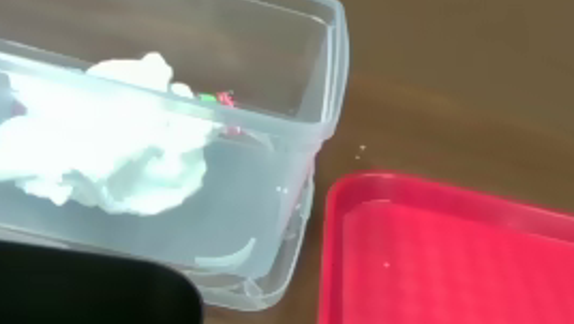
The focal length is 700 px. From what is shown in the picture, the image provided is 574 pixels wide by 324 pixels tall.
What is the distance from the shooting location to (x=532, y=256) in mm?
435

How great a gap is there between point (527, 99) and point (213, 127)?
0.400 meters

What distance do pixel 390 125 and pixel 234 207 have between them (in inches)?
9.78

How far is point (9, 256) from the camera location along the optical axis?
0.945ft

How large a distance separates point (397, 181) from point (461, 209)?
4.8 centimetres

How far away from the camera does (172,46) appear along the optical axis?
463 millimetres

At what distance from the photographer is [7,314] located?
11.76 inches

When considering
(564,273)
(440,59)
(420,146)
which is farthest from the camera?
(440,59)

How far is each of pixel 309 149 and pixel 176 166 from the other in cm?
5.8

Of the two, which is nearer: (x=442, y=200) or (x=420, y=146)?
(x=442, y=200)

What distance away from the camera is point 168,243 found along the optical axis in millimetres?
337

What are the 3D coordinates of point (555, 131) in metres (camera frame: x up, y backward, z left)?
(0.027, -0.608, -0.245)

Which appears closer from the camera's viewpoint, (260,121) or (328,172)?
(260,121)

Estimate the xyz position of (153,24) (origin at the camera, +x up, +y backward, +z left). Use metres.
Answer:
(0.087, -0.457, 0.083)

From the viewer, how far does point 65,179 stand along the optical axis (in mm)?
319

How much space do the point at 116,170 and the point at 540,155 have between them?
14.81 inches

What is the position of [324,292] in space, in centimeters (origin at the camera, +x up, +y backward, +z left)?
(-6.6, -35.4, -2.0)

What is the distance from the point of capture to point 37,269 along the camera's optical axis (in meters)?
0.291

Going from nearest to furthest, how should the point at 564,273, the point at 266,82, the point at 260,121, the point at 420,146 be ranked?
the point at 260,121
the point at 564,273
the point at 266,82
the point at 420,146

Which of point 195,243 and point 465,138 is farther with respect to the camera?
point 465,138

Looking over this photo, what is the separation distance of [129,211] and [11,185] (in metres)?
0.052

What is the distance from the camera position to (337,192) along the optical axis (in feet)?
1.402

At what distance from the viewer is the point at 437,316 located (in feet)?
1.206
